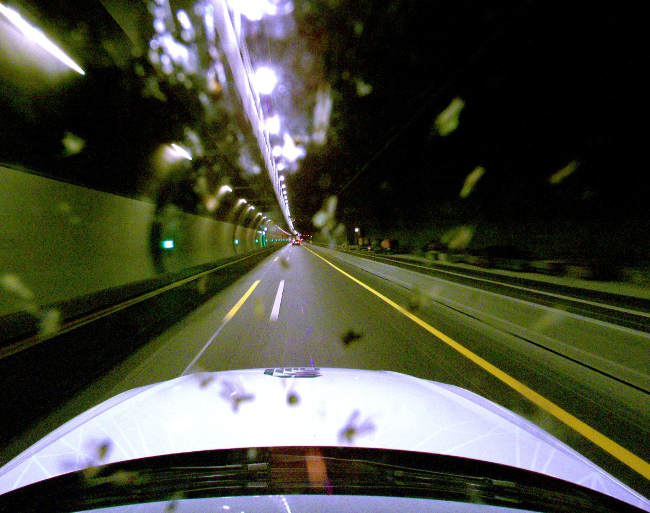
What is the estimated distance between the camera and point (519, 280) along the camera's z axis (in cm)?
1246

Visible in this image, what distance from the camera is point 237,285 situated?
36.7 feet

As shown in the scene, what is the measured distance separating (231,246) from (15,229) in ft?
85.0

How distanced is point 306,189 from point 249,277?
34.1m

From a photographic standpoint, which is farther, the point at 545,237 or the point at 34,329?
the point at 545,237

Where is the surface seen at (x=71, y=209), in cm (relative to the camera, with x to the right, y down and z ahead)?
(-687, -124, 852)

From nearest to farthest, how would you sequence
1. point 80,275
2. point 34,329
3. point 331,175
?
point 34,329 < point 80,275 < point 331,175

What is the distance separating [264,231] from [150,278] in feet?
181

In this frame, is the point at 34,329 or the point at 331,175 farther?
the point at 331,175

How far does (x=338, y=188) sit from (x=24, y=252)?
36893 millimetres

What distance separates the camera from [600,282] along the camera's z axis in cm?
1154

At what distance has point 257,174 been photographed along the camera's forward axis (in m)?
18.7

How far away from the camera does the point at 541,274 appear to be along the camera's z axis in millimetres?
13912

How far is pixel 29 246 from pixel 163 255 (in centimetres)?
796

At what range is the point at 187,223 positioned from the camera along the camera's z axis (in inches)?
733

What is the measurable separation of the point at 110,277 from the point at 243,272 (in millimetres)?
6370

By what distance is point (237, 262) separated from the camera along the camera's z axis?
2337 cm

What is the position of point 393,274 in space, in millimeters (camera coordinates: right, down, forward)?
(2267, 585, 12254)

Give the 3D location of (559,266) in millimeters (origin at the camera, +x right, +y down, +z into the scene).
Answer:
(8283, 329, 13415)

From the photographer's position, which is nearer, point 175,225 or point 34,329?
point 34,329

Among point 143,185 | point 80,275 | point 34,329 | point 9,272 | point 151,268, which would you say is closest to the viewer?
point 34,329

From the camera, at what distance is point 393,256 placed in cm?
2848

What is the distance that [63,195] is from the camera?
8040 millimetres
